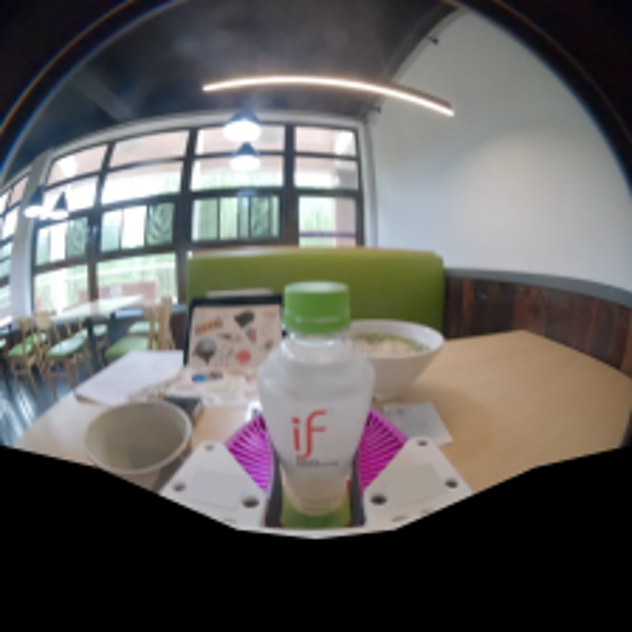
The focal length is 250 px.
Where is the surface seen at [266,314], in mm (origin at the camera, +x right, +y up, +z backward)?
(-112, 1, -549)

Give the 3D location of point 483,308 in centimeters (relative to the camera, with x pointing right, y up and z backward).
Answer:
(75.9, 2.7, -93.1)

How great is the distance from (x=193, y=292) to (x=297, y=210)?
7.396 ft

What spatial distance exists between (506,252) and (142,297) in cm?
362.6

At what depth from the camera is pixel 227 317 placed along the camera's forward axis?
53.9cm

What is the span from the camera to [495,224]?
1028 millimetres

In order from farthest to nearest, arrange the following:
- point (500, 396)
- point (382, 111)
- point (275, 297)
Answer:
point (382, 111) → point (275, 297) → point (500, 396)

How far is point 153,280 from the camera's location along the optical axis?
2.612 m

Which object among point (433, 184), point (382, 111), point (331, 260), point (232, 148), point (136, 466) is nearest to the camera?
point (136, 466)

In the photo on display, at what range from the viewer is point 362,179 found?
2.944 m

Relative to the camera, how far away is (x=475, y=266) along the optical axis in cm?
127.2

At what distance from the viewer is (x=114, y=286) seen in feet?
7.880

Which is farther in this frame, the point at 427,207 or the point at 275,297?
the point at 427,207

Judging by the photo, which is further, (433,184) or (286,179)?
(286,179)

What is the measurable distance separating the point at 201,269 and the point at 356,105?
118.09 inches

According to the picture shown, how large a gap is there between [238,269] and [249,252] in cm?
10.1

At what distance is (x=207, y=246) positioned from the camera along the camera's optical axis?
2721mm

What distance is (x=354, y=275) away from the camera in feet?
3.665

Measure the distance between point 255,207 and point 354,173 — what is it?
56.84 inches

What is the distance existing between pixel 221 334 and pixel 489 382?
563mm

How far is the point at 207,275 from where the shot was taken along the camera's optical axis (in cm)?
105.9

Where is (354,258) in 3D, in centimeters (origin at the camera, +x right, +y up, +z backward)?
(17.4, 26.2, -111.3)

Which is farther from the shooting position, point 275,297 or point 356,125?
point 356,125
